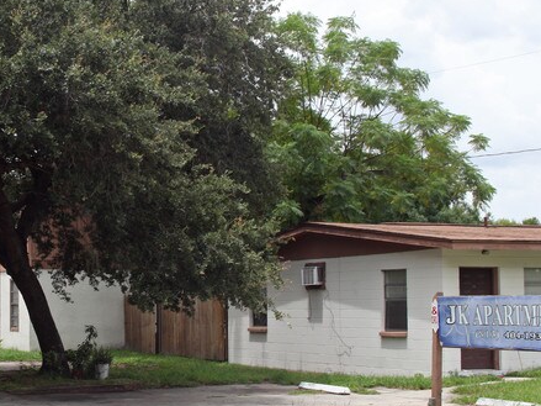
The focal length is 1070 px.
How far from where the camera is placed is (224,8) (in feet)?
69.9

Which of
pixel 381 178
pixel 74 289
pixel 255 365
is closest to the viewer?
pixel 255 365

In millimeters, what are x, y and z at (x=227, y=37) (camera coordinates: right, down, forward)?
(-855, -3227, 21103)

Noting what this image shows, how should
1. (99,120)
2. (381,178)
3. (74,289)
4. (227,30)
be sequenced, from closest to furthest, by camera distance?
(99,120) < (227,30) < (74,289) < (381,178)

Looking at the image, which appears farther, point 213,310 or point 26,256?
point 213,310

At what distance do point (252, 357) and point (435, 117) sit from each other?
50.1ft

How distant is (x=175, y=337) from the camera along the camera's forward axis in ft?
98.9

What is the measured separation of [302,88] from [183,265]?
20.9 meters

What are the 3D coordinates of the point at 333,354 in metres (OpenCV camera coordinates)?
(1.36, 3.36, 24.13)

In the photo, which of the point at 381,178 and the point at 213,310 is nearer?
the point at 213,310

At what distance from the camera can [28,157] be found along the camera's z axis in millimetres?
18813

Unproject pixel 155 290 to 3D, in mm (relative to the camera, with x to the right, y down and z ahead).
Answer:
(-2023, 1551, 18890)

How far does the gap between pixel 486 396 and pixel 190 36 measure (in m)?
8.62

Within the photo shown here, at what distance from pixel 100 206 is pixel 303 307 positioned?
329 inches

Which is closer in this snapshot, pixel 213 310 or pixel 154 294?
pixel 154 294

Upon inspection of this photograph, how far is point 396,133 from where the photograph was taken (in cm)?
3858

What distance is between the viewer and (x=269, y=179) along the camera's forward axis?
24139 mm

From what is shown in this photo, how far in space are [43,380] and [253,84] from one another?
7561mm

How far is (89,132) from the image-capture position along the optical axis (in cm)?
1674

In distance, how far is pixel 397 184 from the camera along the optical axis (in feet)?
127

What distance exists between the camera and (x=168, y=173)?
18.2 metres

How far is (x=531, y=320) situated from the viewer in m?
12.7

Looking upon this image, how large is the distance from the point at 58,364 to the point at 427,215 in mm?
21642
